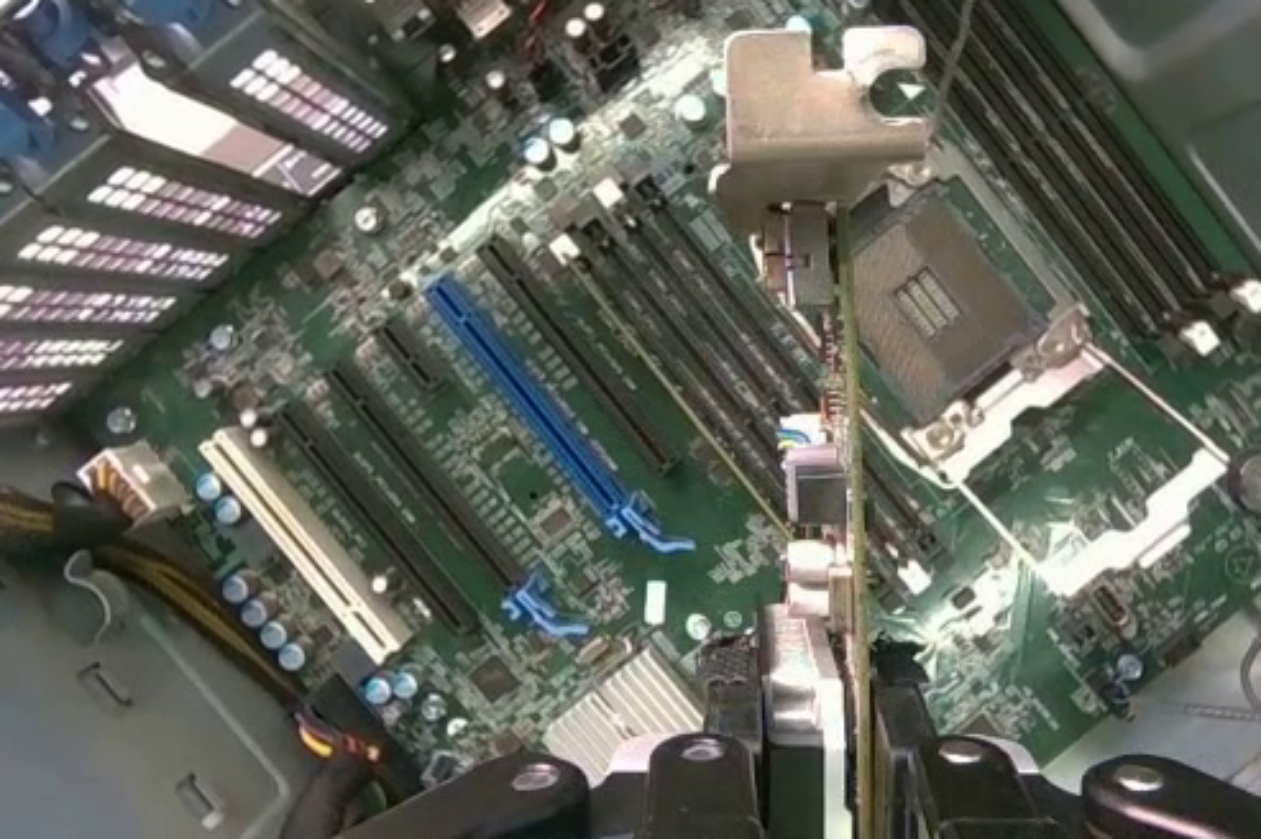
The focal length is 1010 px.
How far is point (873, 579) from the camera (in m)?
0.316
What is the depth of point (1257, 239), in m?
0.313
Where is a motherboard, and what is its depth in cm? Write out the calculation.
Pixel: (479, 428)
Edges: (368, 704), (1116, 92)
Size in pixels = √((1116 − 368)² + (704 − 92)²) = 966 px
Actual size ≈ 30.5 cm
Depth = focal length × actual size ÷ size in pixels = 1010 × 30.5 ÷ 966 = 31.9 cm
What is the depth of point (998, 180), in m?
0.318
